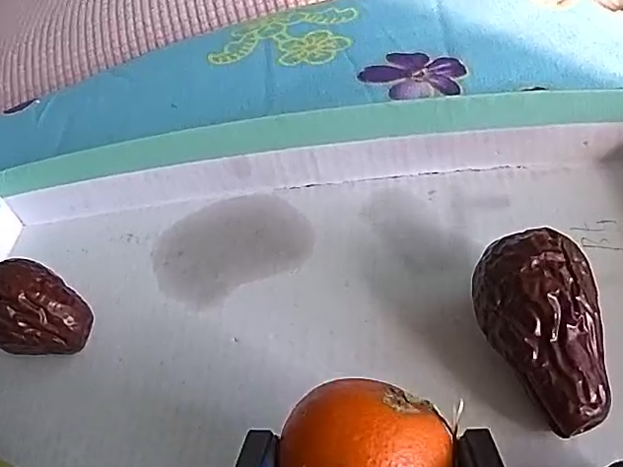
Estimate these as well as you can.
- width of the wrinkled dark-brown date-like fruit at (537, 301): 2.8cm
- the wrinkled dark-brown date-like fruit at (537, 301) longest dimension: 5.4cm
